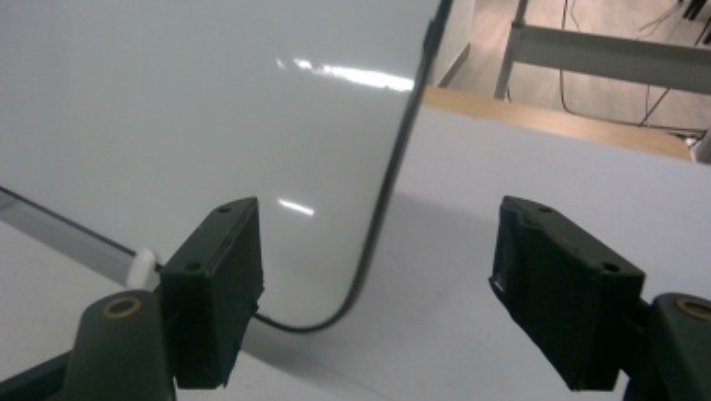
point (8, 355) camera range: 19.9 centimetres
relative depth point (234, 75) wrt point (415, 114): 3.0 centimetres
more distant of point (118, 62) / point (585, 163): Point (585, 163)
